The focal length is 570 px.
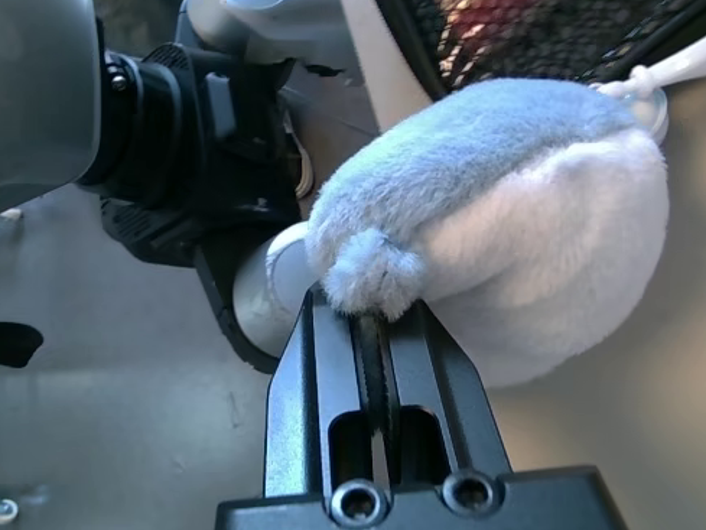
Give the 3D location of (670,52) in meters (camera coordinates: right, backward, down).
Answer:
(0.095, -0.168, -0.064)

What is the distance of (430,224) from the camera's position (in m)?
0.116

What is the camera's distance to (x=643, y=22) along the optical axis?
17.1cm

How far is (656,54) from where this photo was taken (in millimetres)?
170

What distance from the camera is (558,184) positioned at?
11.7 centimetres

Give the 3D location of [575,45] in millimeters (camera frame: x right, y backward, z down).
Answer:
(73, -186, -73)

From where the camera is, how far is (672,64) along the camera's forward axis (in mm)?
161

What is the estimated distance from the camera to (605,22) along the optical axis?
179 millimetres

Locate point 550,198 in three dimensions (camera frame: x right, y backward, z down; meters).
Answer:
(0.041, -0.117, -0.014)

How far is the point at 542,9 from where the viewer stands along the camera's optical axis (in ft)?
0.631

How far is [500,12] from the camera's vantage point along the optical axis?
0.201m

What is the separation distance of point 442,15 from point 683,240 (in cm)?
11.9

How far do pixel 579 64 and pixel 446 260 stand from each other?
0.367ft

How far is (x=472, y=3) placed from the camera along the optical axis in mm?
208
